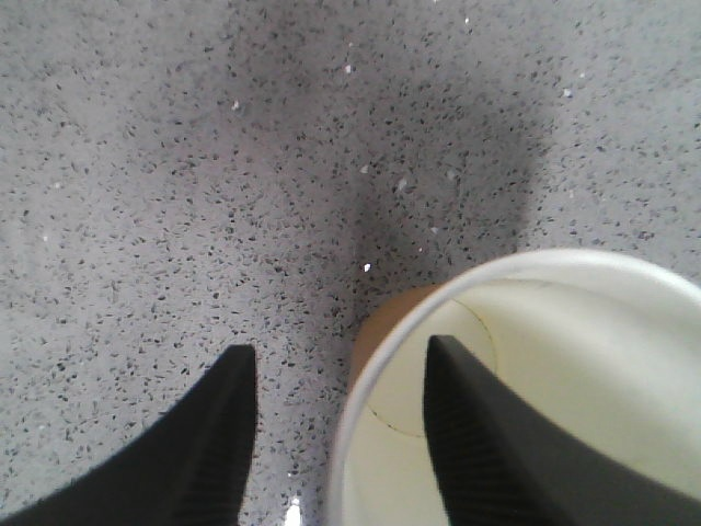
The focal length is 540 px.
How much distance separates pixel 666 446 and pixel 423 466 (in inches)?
3.68

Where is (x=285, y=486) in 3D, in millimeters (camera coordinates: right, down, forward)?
(-21, 100, 220)

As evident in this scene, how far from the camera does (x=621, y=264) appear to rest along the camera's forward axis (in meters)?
0.10

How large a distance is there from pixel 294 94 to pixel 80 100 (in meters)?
0.09

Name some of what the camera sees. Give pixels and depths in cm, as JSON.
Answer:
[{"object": "cup", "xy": [547, 382], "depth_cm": 17.8}]

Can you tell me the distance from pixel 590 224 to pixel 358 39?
0.12 metres

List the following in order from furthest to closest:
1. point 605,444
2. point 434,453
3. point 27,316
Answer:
point 27,316
point 605,444
point 434,453

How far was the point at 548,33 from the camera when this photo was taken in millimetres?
232

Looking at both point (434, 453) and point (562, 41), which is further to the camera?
point (562, 41)

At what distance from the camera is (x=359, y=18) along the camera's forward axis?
22.8 cm

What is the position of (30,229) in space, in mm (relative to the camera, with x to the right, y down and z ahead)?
(-127, -4, 224)

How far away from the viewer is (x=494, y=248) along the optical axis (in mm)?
225

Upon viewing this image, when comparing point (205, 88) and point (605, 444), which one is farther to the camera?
point (205, 88)

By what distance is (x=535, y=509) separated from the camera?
61 millimetres

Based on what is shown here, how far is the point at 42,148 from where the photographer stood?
226 mm

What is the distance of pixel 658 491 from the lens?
0.07 m

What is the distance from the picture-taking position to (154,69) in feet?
0.74
